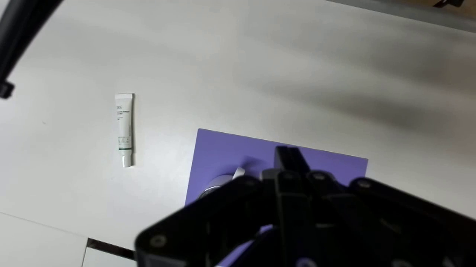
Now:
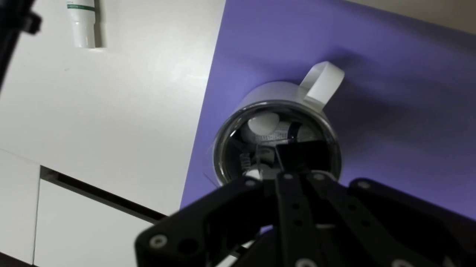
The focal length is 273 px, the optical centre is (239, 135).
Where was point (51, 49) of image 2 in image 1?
[104, 168]
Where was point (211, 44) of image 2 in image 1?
[190, 159]
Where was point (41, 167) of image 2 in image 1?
[88, 238]
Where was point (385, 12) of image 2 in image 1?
[265, 141]
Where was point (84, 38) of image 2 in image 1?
[126, 162]
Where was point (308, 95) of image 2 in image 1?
hidden
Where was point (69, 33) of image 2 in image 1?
[116, 159]
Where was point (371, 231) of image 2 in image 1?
on the gripper
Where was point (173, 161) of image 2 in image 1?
hidden
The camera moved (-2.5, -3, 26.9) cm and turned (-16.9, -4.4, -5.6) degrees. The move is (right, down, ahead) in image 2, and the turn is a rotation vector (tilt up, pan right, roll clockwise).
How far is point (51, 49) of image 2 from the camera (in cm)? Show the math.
Match in image 1: (104, 168)
Lens distortion: small
Without the rotation = (104, 168) rotated by (16.9, 4.4, 5.6) degrees = (129, 75)
Parallax in x = 129 - 51 = 78 px
Pixels from centre = 129 - 239 = -110 px
Depth = (focal length × move right - pixels from centre × move ahead) / parallax = (273 × (-2.5) - (-110) × 26.9) / 78 = (-682.5 - (-2959)) / 78 = 2276.5 / 78 = 29.2 cm
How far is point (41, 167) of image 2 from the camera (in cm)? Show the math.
Match in image 1: (88, 238)
Lens distortion: small
Without the rotation = (88, 238) rotated by (16.9, 4.4, 5.6) degrees = (117, 138)
Parallax in x = 117 - 41 = 76 px
Pixels from centre = 117 - 239 = -122 px
Depth = (focal length × move right - pixels from centre × move ahead) / parallax = (273 × (-2.5) - (-122) × 26.9) / 76 = (-682.5 - (-3281.8)) / 76 = 2599.3 / 76 = 34.2 cm
